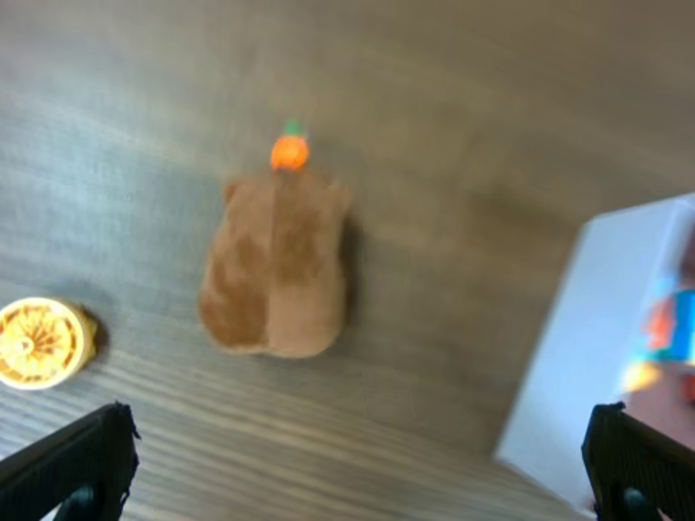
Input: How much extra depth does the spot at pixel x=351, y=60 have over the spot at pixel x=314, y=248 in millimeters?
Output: 95 millimetres
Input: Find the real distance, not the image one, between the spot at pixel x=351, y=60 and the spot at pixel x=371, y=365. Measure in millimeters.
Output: 211 millimetres
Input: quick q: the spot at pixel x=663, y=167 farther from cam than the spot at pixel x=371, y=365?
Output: yep
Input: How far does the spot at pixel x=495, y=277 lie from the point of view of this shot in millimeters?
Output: 333 millimetres
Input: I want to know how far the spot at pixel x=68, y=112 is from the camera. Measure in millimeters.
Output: 297 millimetres
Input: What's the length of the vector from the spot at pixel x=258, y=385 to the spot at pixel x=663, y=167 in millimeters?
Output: 350 millimetres
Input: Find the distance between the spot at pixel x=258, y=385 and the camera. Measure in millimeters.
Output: 302 millimetres
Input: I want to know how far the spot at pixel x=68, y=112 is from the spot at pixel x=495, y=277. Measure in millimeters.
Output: 301 millimetres
